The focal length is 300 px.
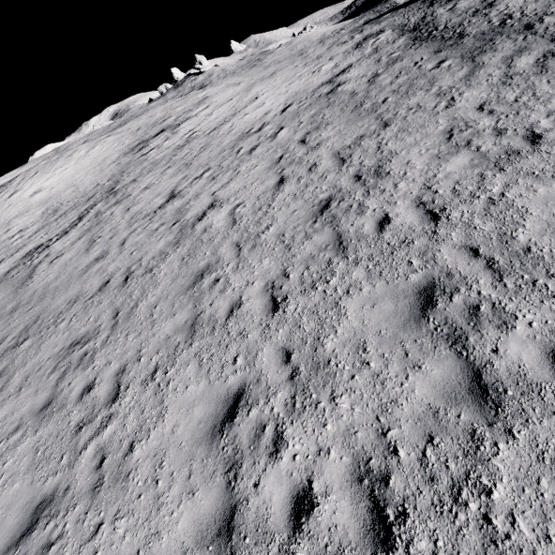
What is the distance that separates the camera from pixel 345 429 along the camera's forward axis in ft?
15.2

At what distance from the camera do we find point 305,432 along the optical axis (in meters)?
4.80

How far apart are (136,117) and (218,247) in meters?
32.1

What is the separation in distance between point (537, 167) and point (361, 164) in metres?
4.25

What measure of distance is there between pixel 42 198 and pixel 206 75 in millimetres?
32959

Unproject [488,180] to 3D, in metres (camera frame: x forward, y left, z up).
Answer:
(6.95, -4.84, 2.23)

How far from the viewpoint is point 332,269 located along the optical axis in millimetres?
6899

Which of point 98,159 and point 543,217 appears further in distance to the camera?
point 98,159

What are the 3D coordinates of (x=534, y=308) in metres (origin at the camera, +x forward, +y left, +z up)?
(4.78, -4.03, -0.49)

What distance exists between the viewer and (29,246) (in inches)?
623

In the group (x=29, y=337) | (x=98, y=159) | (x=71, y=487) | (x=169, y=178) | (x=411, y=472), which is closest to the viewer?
(x=411, y=472)

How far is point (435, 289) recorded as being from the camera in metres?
5.63

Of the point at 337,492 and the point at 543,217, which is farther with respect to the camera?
the point at 543,217

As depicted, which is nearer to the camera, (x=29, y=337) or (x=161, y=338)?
(x=161, y=338)

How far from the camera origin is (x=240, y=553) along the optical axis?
409cm

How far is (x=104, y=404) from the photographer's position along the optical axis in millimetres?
6705

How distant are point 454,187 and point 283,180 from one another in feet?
17.6

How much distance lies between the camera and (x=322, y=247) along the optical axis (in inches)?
295

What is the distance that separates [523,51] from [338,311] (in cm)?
1174

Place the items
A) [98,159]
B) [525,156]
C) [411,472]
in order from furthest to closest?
1. [98,159]
2. [525,156]
3. [411,472]

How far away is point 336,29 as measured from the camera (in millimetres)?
29938

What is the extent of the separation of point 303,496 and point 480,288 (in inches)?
175

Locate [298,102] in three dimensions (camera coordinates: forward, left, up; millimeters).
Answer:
(15507, -1084, 9097)
